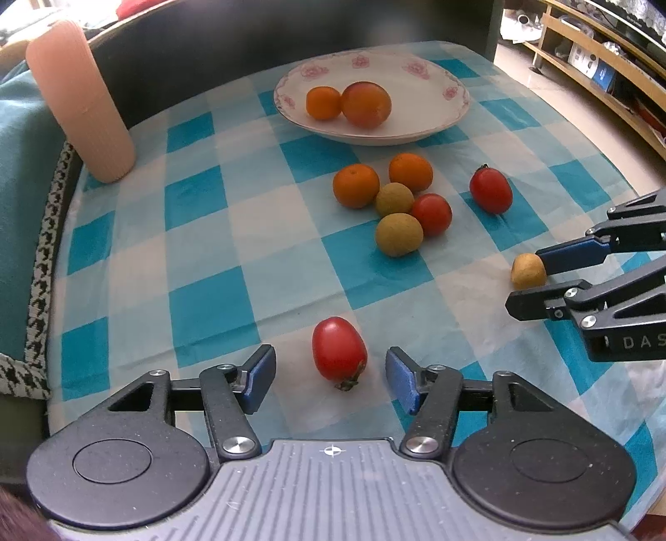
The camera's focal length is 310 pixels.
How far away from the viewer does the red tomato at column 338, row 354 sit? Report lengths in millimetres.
145 millimetres

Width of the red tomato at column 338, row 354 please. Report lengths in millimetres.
26 millimetres

